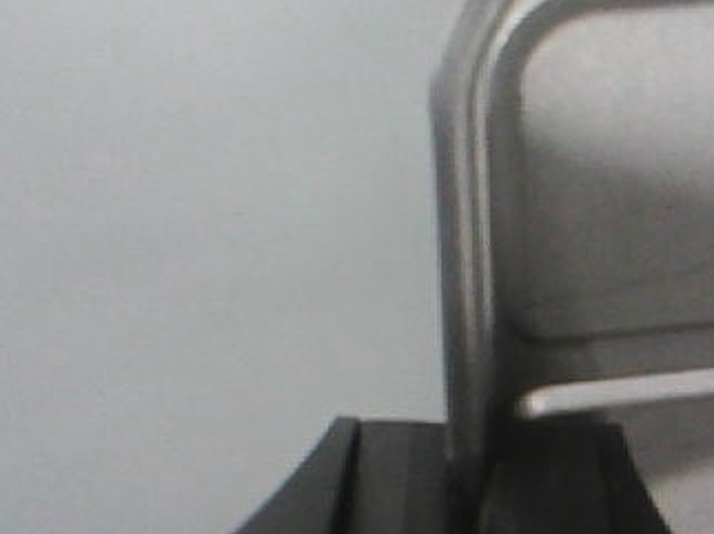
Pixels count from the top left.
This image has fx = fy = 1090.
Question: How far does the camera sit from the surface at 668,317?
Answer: About 0.148 m.

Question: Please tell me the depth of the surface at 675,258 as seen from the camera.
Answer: About 0.144 m.

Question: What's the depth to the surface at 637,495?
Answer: About 0.102 m.

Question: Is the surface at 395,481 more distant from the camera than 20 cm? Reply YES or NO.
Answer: NO.

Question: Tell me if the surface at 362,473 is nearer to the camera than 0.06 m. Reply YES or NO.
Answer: NO.

